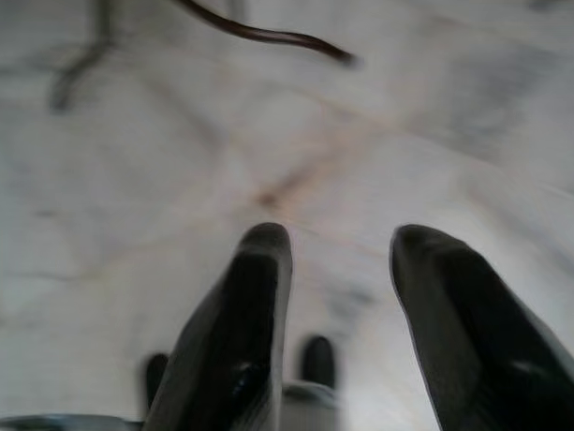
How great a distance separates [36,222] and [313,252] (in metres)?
0.60

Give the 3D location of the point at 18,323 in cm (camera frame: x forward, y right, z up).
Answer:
(77.9, -55.4, -22.3)

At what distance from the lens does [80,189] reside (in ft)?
2.65

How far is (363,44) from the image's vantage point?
804 mm

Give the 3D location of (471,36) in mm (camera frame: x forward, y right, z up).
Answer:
(796, 394, 383)

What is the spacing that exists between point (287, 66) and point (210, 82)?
170mm

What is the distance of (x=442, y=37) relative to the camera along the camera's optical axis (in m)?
0.80

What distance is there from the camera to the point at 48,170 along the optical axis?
2.695 ft

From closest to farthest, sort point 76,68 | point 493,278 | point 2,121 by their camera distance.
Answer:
point 493,278 → point 76,68 → point 2,121

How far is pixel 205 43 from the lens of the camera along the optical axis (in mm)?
831

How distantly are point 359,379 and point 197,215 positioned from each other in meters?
0.43

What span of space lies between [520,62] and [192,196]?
0.74m

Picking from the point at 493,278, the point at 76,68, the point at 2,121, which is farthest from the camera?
the point at 2,121

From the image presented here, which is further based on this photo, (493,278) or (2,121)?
(2,121)

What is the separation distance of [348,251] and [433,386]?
616 mm

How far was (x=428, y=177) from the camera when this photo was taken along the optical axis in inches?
29.69

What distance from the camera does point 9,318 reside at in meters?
0.78

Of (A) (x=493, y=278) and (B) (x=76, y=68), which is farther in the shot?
(B) (x=76, y=68)

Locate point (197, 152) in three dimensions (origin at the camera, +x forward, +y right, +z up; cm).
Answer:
(79.3, -19.0, 13.2)

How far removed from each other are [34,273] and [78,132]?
1.029ft

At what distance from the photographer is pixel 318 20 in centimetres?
81.9

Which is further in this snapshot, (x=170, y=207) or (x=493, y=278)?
(x=170, y=207)

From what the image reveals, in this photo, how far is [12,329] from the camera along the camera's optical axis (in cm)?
77.9
